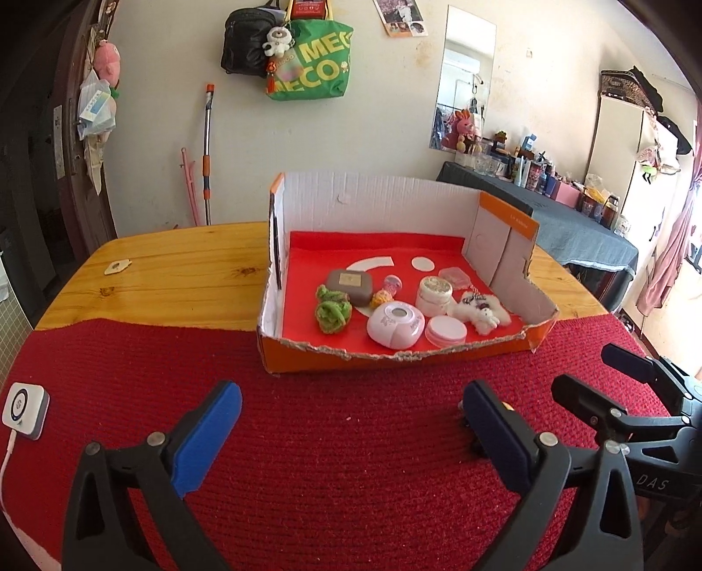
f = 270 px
What distance is the spot at pixel (410, 429) from the camera at?
175 millimetres

What distance is the spot at pixel (169, 222) from the camera at?
1152 millimetres

What distance is the spot at pixel (450, 115) from the camera at?
1027 millimetres

What distance is the spot at pixel (536, 176) from the camera at?
1018 millimetres

What distance is the spot at pixel (351, 506) from the camera at?
130 millimetres

What distance is the spot at pixel (294, 204) from the camera at?
315 millimetres

Taking depth into account, what's the distance between the spot at pixel (474, 141) and the spot at pixel (351, 506)?
1409 millimetres

Let me know the depth of the spot at pixel (474, 141).
1029 millimetres

